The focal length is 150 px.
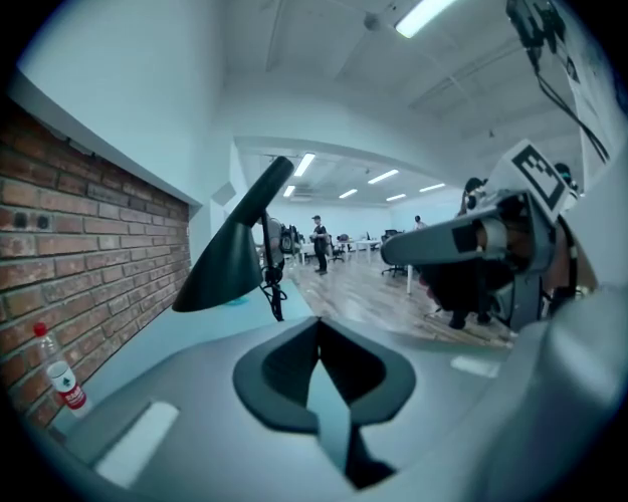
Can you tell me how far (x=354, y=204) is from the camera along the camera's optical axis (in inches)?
186.78

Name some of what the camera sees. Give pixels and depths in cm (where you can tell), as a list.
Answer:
- pale blue table (179, 338)
- red-capped bottle (58, 369)
- brick wall (83, 244)
- black table lamp (232, 265): 19.0 cm

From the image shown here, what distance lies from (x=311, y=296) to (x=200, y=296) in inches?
102.83

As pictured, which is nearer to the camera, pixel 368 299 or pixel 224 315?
pixel 224 315

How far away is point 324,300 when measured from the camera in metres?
2.462

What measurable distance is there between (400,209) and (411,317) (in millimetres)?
4174

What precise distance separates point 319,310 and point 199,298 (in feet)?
7.095

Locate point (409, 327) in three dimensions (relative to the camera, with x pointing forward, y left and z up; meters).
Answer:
(1.481, -1.097, -0.897)

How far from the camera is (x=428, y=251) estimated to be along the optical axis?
0.331ft

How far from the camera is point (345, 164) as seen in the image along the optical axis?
367.3 centimetres

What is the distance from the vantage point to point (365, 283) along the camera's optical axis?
308.3 centimetres

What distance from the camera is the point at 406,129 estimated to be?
5.848 ft

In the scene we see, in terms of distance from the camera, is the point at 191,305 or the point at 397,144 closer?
the point at 191,305

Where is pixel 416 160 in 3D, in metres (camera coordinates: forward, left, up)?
(1.893, -1.620, 1.428)

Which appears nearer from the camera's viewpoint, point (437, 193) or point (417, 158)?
point (417, 158)

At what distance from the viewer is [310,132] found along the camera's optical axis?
1.370 meters

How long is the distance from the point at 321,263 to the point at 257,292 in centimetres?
332.4

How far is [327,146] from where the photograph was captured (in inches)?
58.90
